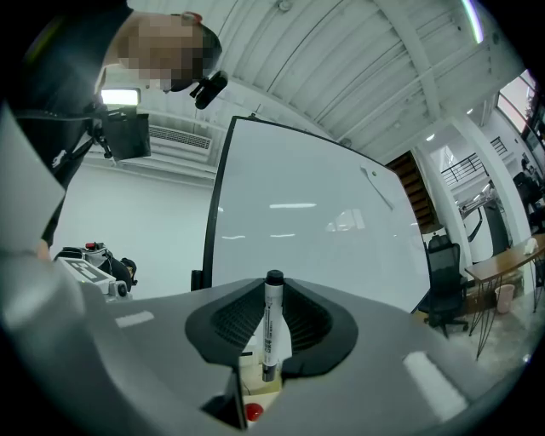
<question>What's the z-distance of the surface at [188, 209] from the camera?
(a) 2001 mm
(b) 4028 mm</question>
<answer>(a) 2001 mm</answer>
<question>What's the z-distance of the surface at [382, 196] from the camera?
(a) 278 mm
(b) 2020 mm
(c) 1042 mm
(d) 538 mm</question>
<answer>(d) 538 mm</answer>
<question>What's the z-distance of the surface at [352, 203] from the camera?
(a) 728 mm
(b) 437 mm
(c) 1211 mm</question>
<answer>(b) 437 mm</answer>
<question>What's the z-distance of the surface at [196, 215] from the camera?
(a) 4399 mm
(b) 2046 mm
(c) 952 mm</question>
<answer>(b) 2046 mm</answer>
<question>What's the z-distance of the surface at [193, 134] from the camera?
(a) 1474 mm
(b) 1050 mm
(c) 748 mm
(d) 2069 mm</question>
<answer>(a) 1474 mm</answer>
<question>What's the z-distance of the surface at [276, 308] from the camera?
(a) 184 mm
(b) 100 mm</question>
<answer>(b) 100 mm</answer>
